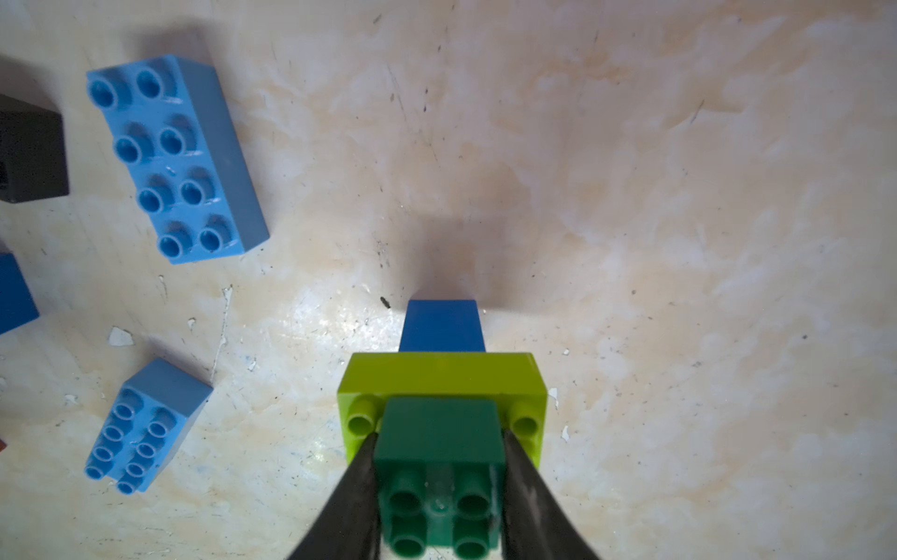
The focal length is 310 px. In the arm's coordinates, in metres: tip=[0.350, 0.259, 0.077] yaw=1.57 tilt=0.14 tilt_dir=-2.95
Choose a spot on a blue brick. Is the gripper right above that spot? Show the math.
Blue brick: at (443, 325)
Spot straight below the gripper: (440, 450)
Error right in the picture ≈ 0.000 m
Error up in the picture ≈ 0.018 m
Picture right, in the arm's axes = (cos(yaw), sin(yaw)) = (cos(1.57), sin(1.57)) = (0.001, 1.000)
Picture up, in the arm's axes = (-sin(yaw), cos(yaw)) = (-1.000, 0.001)
Move = error right × picture right + error up × picture up = 0.000 × (0.001, 1.000) + 0.018 × (-1.000, 0.001) = (-0.018, 0.000) m
New position = tip + move = (0.350, 0.259) + (-0.018, 0.000) = (0.332, 0.259) m
Distance to move = √((-0.018)² + 0.000²) = 0.018 m
Lined up (within 0.02 m)? 0.018 < 0.02, so yes
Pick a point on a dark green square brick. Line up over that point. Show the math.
Dark green square brick: at (439, 477)
Spot straight below the gripper: (440, 450)
Error right in the picture ≈ 0.000 m
Error up in the picture ≈ 0.015 m (measured in the arm's xy plane; from this camera angle, the point appears below the landing spot)
Picture right, in the arm's axes = (cos(yaw), sin(yaw)) = (cos(1.57), sin(1.57)) = (0.001, 1.000)
Picture up, in the arm's axes = (-sin(yaw), cos(yaw)) = (-1.000, 0.001)
Move = error right × picture right + error up × picture up = 0.000 × (0.001, 1.000) + 0.015 × (-1.000, 0.001) = (-0.015, 0.000) m
New position = tip + move = (0.350, 0.259) + (-0.015, 0.000) = (0.335, 0.259) m
Distance to move = √((-0.015)² + 0.000²) = 0.015 m
Lined up before the move (within 0.02 m)? 0.015 < 0.02, so yes
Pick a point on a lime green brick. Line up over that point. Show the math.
Lime green brick: at (442, 376)
Spot straight below the gripper: (440, 450)
Error right in the picture ≈ 0.000 m
Error up in the picture ≈ 0.024 m
Picture right, in the arm's axes = (cos(yaw), sin(yaw)) = (cos(1.57), sin(1.57)) = (0.001, 1.000)
Picture up, in the arm's axes = (-sin(yaw), cos(yaw)) = (-1.000, 0.001)
Move = error right × picture right + error up × picture up = 0.000 × (0.001, 1.000) + 0.024 × (-1.000, 0.001) = (-0.024, 0.000) m
New position = tip + move = (0.350, 0.259) + (-0.024, 0.000) = (0.326, 0.259) m
Distance to move = √((-0.024)² + 0.000²) = 0.024 m
Lined up before the move (within 0.02 m)? 0.024 ≥ 0.02, so no
